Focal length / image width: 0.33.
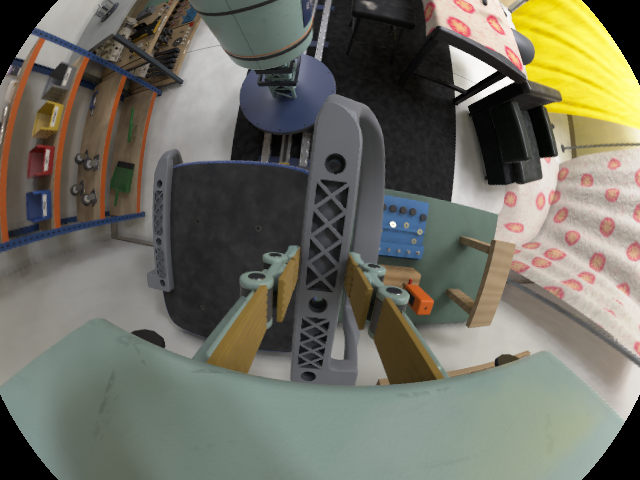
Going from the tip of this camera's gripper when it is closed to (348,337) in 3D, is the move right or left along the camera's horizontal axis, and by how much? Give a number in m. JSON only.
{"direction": "right", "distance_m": 0.043}

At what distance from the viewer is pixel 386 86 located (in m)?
1.084

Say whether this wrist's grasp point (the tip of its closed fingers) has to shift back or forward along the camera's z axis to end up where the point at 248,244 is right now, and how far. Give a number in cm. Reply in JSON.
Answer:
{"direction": "forward", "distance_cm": 24.6}

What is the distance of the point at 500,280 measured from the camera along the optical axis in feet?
1.527

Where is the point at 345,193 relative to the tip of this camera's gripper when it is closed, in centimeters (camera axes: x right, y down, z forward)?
(2.2, -7.4, 0.0)

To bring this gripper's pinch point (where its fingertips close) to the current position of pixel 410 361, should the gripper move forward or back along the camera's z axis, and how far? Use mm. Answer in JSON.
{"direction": "back", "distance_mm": 125}

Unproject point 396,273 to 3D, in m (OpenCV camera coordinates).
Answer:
(0.226, 0.099, 0.601)

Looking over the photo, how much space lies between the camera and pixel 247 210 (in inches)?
16.90

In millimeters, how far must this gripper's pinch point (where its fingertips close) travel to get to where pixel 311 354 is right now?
115

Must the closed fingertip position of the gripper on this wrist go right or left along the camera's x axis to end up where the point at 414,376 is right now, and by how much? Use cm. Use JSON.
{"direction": "right", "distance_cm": 3.4}

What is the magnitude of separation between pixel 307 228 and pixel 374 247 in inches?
9.71

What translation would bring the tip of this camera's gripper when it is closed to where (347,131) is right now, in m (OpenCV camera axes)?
(0.023, -0.130, -0.018)

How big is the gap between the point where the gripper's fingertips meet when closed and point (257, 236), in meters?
0.280

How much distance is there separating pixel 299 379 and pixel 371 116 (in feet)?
1.139

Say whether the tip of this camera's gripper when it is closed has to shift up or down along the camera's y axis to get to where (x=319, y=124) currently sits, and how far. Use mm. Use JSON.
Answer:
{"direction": "up", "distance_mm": 137}

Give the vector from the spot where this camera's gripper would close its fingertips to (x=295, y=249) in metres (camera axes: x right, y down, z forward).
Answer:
(-0.026, -0.021, 0.003)

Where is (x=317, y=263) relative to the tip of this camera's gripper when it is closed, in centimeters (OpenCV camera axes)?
(-0.5, -0.7, 1.3)

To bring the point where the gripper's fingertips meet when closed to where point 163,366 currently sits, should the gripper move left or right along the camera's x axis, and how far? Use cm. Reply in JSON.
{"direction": "left", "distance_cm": 2.7}

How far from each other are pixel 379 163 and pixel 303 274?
238mm

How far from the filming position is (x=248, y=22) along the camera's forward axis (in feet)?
0.913
